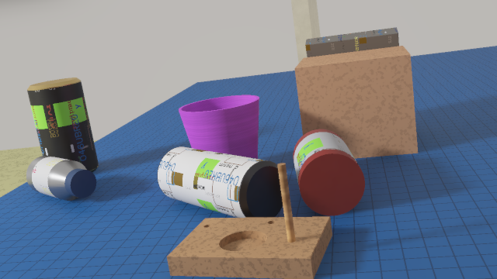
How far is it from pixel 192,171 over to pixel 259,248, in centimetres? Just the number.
13.8
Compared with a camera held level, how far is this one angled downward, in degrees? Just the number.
13
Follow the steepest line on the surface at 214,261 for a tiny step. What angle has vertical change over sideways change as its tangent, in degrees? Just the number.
89
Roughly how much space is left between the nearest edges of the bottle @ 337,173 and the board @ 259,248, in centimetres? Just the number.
3.2
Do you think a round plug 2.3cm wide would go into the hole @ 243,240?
yes
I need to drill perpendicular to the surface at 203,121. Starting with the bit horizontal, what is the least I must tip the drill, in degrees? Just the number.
9
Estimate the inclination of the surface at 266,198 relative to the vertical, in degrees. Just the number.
0
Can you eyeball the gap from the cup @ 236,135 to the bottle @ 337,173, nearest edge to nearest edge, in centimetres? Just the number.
5.1
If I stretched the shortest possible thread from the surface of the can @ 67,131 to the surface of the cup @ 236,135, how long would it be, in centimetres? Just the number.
15.7
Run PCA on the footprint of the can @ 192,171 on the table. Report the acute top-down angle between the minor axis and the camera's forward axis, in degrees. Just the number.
49
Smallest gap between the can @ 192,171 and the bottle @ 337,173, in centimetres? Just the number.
1.0
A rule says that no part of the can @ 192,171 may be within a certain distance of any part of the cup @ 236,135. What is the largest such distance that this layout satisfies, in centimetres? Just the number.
1.7
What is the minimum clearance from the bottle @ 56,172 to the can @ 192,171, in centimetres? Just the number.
9.1
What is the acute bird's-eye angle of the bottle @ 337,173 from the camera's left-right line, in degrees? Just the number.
89
